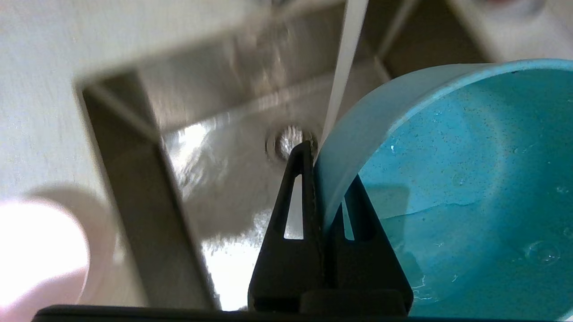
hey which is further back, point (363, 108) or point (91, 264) Point (91, 264)
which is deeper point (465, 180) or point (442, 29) Point (442, 29)
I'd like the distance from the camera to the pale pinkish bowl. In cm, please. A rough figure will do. 30 cm
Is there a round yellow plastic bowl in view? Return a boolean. False
